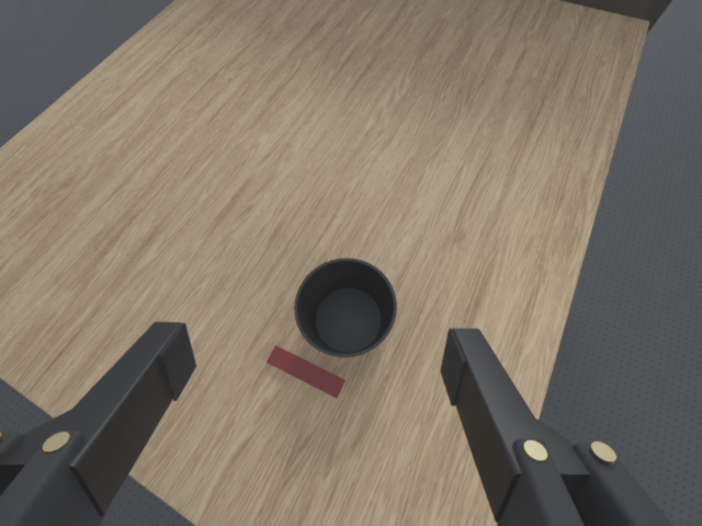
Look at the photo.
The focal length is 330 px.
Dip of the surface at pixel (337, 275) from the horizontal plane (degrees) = 80
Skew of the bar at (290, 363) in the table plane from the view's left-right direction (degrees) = 25
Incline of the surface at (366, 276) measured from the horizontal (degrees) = 80
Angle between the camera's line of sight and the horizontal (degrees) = 66
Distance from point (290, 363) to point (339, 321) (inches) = 3.2
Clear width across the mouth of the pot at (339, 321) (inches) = 4.4
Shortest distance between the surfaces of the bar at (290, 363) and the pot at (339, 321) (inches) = 0.9
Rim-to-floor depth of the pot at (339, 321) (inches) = 2.7
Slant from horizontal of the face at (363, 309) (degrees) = 0
